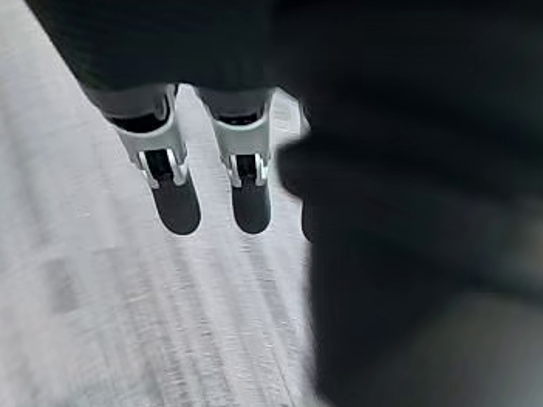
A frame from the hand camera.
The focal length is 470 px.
For the log: distance between point (231,280) and point (345,65)?
1: 39.7 centimetres
2: 27.8 centimetres
3: 56.6 centimetres
4: 80.7 centimetres
3
Tell me the distance from the camera to point (98,76).
1: 9.1 centimetres
2: 18.8 centimetres
3: 38.6 centimetres
1
In terms of distance to the camera, which is greater: point (101,376) or point (341,376)?
1: point (341,376)
2: point (101,376)
2
Can you tell how far point (231,280) is from the camera?
1: 41.2 centimetres
2: 61.0 centimetres
2
From where this photo was taken, how far away is point (127,3)?
1: 7.5 centimetres
2: 10.9 centimetres
1
Camera distance of point (378,58)?
1: 5.7 centimetres
2: 3.9 centimetres
1
Report the point-to-point distance between point (98,76) and point (101,376).
1: 53.0 centimetres
2: 25.3 centimetres
1
I want to know how far point (345,65) is from the camera.
1: 2.9 centimetres
2: 6.0 centimetres
2
